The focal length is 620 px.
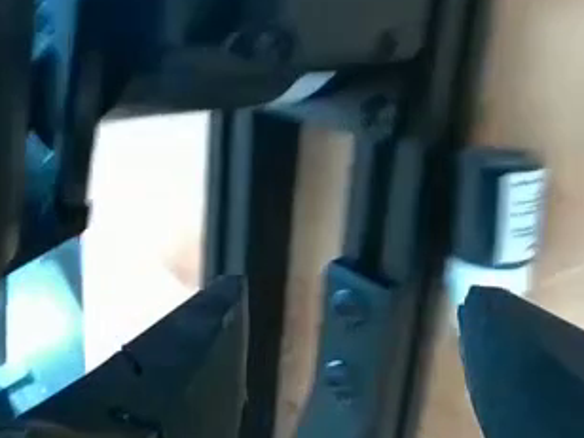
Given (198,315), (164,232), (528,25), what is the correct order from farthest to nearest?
1. (164,232)
2. (528,25)
3. (198,315)

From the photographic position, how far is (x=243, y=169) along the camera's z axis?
0.175 metres

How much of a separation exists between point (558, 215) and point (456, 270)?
0.025 meters

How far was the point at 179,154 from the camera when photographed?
0.226 metres

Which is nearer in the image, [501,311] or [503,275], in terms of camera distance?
[501,311]

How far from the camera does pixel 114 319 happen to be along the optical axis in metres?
0.284

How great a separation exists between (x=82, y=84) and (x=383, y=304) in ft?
0.267

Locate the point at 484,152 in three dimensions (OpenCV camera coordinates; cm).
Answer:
(4.2, -1.4, 13.2)

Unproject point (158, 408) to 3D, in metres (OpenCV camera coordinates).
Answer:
(-0.013, 0.019, 0.062)

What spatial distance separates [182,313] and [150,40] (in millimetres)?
40

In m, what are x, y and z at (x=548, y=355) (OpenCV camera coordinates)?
(0.032, 0.017, 0.076)

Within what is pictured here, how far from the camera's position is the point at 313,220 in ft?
0.609

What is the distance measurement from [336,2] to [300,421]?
4.17 inches

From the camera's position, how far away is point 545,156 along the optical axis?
132 mm

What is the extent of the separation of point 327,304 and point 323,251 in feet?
0.120

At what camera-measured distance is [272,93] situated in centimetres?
12.7

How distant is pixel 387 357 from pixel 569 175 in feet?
0.191

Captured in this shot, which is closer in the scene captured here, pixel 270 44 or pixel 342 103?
pixel 270 44

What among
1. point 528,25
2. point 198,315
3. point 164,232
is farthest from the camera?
point 164,232

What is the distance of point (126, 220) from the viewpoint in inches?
10.25

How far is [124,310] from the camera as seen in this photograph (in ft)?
0.909

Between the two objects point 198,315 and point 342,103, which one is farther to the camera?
point 342,103

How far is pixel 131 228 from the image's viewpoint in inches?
10.17
